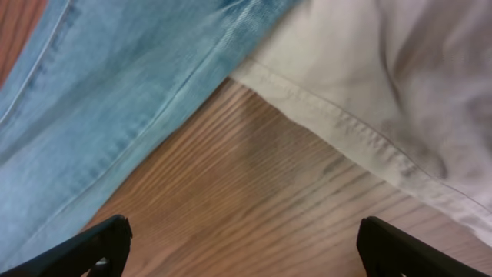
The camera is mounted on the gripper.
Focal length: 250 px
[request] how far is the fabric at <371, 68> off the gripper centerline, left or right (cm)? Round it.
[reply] 7 to the right
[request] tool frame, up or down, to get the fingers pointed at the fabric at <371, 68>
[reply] up
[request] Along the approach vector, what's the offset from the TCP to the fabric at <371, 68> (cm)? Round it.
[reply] 7
